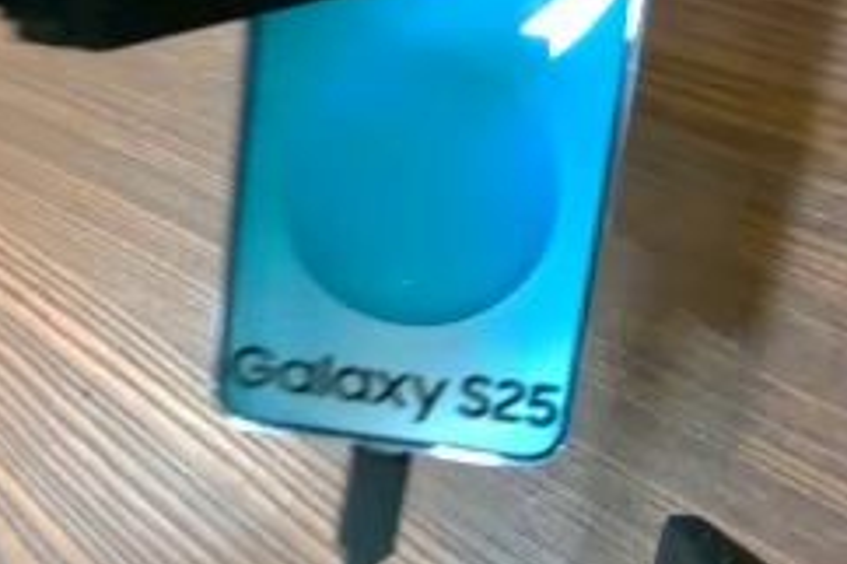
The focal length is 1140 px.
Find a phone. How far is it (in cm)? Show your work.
Location: (435, 85)
Edges: (255, 30), (634, 67)
Span in pixels = √((634 − 255)² + (67 − 30)²) = 381 px
Real span ≈ 6.5 cm
Depth = focal length × real span / span in pixels = 1140 × 6.5 / 381 = 19.4 cm
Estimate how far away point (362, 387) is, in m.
0.21
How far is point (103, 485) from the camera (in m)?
0.38
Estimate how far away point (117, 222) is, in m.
0.36
